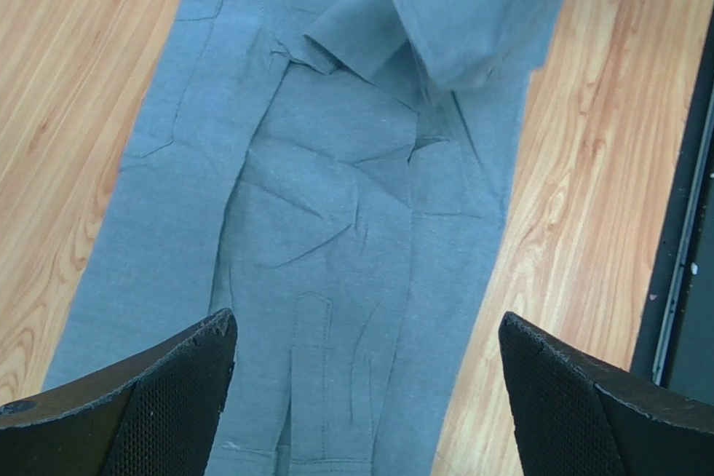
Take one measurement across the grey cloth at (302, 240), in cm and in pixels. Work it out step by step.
Actual size ~ 26.3 cm
Opposite edges: (115, 186), (482, 292)
Size in pixels = sqrt((482 - 115)**2 + (292 - 186)**2) = 382 px
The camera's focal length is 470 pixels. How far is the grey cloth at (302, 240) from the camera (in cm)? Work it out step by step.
Depth = focal length * actual size / size in pixels = 470 * 26.3 / 382 = 32.4 cm
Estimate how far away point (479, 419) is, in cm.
30.1
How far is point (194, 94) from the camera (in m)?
0.342
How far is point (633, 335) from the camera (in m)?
0.313
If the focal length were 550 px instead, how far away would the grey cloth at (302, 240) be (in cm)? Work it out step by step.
Depth = focal length * actual size / size in pixels = 550 * 26.3 / 382 = 37.9 cm
